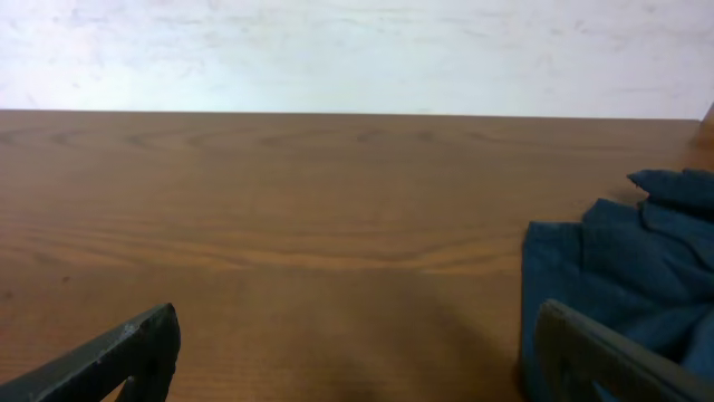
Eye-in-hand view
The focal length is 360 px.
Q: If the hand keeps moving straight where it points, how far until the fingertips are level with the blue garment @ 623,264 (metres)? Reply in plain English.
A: That'd be 0.169 m.
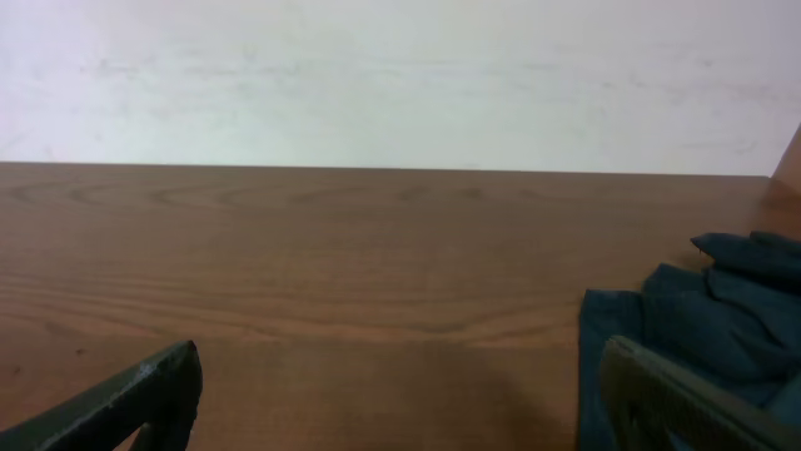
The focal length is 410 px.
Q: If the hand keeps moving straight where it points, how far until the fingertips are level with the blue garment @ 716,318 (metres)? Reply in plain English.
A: That'd be 0.168 m.
